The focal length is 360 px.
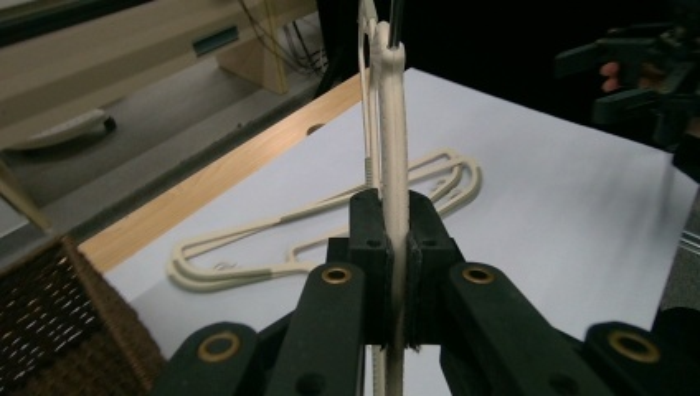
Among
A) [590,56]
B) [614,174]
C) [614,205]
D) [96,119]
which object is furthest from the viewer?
[96,119]

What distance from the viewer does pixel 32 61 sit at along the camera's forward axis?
1.08 meters

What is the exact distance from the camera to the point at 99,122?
5.385 feet

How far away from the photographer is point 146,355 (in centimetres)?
27.0

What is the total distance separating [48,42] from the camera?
3.576ft

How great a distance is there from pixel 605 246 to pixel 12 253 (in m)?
1.66

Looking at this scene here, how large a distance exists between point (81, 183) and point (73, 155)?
22.6 cm

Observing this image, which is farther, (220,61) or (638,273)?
(220,61)

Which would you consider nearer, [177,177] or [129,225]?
[129,225]

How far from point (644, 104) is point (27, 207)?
165.1cm

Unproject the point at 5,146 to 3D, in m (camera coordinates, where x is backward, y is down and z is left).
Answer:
(-1.134, -0.166, 1.098)

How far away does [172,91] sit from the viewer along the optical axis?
6.374ft

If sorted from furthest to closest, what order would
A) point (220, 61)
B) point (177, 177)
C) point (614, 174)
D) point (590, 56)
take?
point (220, 61)
point (177, 177)
point (614, 174)
point (590, 56)

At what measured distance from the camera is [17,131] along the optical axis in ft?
3.72

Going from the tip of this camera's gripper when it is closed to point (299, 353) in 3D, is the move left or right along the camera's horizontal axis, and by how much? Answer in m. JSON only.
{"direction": "left", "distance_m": 0.017}

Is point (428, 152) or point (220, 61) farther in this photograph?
point (220, 61)

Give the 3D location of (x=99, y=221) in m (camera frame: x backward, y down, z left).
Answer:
(-1.317, 0.088, 0.928)

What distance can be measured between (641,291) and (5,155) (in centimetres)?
227.8

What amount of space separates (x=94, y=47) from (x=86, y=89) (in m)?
0.15

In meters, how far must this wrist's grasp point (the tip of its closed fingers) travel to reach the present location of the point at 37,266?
0.34

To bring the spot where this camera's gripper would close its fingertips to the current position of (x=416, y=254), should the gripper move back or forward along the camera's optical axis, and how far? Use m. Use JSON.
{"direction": "back", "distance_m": 0.038}

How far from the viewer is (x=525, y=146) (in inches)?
21.35

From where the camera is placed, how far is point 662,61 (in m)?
0.32

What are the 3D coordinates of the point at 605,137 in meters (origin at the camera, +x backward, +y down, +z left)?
(-0.544, -0.093, -0.390)

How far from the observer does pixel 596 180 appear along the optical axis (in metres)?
0.48

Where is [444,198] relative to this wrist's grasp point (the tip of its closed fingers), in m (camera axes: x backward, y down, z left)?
(-0.366, -0.007, -0.117)

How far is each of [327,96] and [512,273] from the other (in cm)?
47.9
